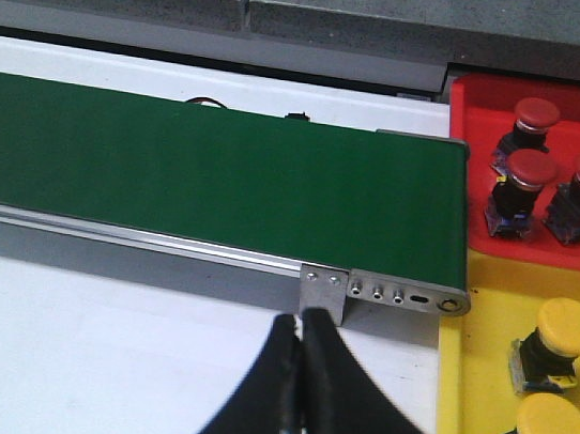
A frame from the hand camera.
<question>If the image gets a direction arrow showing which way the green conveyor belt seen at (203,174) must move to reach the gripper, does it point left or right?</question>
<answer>right</answer>
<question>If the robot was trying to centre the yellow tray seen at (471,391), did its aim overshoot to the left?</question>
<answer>yes</answer>
